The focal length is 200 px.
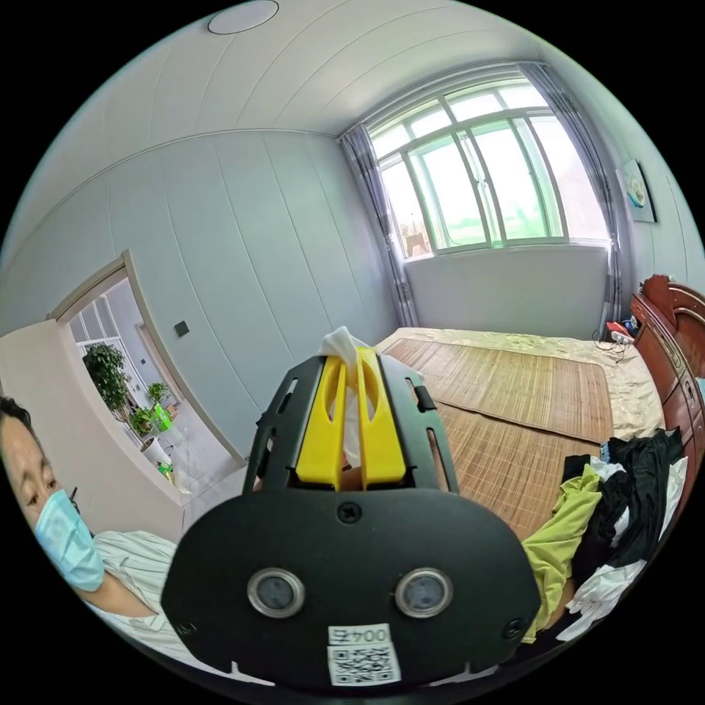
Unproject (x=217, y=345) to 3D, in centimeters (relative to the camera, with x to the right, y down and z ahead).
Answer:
(-117.3, -10.8, 152.4)

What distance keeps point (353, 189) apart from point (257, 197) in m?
1.30

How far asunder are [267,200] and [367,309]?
67.33 inches

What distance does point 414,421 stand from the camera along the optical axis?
75 mm

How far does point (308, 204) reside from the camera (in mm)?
1810

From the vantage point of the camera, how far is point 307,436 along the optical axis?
0.231 ft

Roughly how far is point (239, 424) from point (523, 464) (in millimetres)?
2140

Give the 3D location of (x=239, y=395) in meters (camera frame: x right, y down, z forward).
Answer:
(-1.069, 0.348, 1.714)

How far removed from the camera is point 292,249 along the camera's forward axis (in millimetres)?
1814

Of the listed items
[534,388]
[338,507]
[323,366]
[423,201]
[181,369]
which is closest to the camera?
[338,507]

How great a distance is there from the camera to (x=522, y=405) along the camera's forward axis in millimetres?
786

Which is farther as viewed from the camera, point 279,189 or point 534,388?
point 279,189

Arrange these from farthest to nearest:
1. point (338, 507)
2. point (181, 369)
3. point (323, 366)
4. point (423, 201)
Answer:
1. point (423, 201)
2. point (181, 369)
3. point (323, 366)
4. point (338, 507)

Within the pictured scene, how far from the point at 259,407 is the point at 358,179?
2976 mm

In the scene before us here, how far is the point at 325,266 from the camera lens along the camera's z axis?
2100 millimetres

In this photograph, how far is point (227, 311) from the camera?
1530mm

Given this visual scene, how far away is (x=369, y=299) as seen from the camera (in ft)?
8.44

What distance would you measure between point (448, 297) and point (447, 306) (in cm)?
11.5

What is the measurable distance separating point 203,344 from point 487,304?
9.257 ft

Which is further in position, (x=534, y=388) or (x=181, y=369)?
(x=181, y=369)

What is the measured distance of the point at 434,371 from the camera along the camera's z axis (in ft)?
4.30

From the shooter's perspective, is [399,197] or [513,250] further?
[399,197]

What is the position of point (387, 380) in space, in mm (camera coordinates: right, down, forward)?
(15, 10, 93)
